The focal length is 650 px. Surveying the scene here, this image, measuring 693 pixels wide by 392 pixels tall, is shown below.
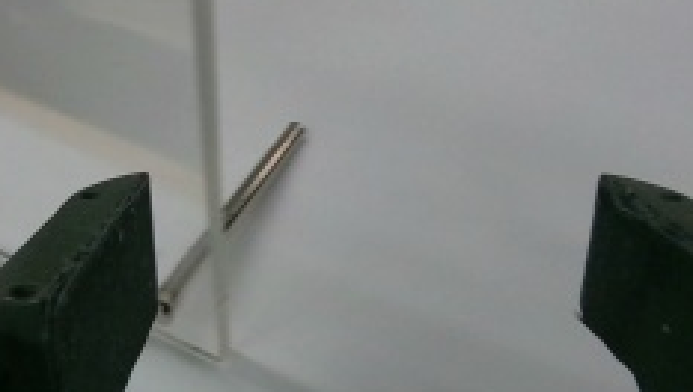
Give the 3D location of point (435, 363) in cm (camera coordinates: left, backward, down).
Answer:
(-2.2, -16.2, 4.1)

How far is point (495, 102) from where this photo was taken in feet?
0.640

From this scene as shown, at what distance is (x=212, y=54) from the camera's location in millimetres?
206

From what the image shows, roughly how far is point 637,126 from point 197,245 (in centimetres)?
13.0

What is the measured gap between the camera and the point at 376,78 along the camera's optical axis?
200mm

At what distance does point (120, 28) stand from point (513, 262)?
0.146m

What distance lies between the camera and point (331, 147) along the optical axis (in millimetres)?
185

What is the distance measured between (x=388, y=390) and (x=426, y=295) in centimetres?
2.5

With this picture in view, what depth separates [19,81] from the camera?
0.652ft

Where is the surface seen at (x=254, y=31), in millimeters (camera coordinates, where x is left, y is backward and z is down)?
(31, -211, -55)

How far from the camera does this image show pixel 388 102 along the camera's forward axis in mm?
195

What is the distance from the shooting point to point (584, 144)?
0.614 ft

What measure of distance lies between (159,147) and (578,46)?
5.31 inches

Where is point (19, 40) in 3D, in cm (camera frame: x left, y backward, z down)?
(11.0, -20.9, -5.2)

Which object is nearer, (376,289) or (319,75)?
(376,289)

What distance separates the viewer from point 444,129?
18.9 centimetres

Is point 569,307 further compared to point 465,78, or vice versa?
point 465,78

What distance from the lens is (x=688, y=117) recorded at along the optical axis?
193mm

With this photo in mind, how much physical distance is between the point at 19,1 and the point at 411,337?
0.176 m

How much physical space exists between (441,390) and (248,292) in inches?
2.11
